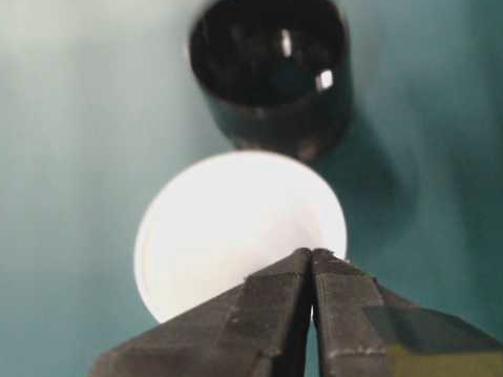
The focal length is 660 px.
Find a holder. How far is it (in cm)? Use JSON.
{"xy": [270, 71], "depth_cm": 32.7}
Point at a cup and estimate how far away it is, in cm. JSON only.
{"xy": [234, 245], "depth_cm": 29.0}
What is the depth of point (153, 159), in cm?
35.0
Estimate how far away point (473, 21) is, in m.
0.367
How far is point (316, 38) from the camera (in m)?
0.316
